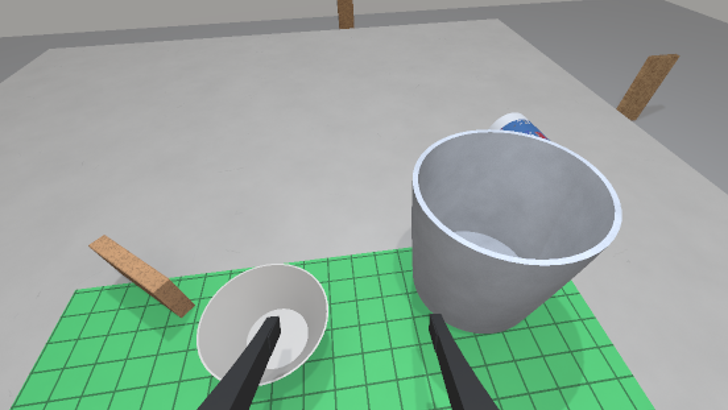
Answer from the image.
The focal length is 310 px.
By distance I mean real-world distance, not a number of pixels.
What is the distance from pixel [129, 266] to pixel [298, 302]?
0.13 m
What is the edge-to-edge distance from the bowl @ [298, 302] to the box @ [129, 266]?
0.04 m
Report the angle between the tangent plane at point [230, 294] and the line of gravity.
28 degrees
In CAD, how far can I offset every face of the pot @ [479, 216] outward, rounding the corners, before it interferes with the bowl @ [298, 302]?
0.07 m
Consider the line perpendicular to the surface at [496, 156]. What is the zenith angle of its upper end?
86 degrees
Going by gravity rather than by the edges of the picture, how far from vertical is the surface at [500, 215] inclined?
5 degrees
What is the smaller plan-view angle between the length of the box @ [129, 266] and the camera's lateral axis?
32 degrees
